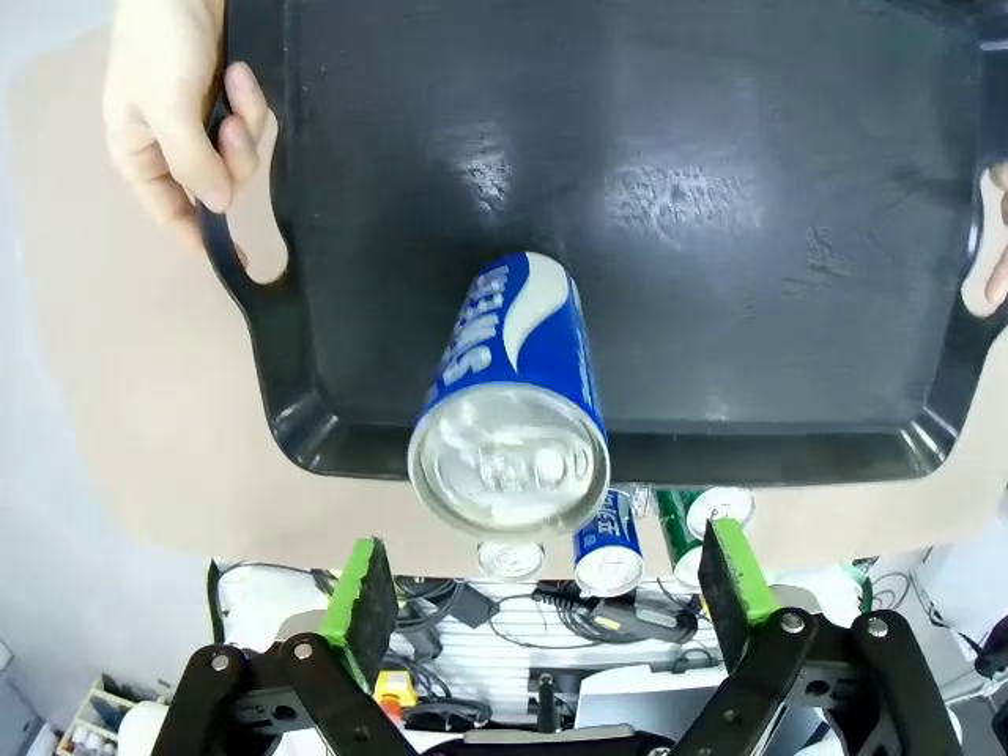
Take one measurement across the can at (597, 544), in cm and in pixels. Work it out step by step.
True size ≈ 4.7 cm
Opposite edges: (573, 546), (638, 542)
Size in pixels = √((638 - 573)² + (546 - 542)²) = 65 px
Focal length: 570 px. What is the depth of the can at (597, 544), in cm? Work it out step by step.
Depth = focal length · true size / size in pixels = 570 · 4.7 / 65 = 41.2 cm
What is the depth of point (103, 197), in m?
0.428
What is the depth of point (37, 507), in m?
1.882
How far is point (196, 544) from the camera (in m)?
0.608
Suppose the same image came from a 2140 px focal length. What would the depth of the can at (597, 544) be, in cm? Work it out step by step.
Depth = focal length · true size / size in pixels = 2140 · 4.7 / 65 = 154.7 cm
